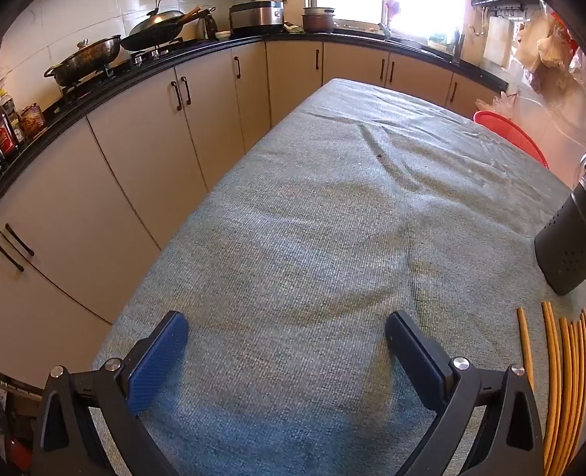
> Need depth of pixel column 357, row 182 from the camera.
17.5 cm
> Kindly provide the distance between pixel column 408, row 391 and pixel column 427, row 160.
21.2 cm
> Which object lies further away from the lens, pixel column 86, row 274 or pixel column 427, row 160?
pixel column 86, row 274
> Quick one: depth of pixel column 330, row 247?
13.7 cm
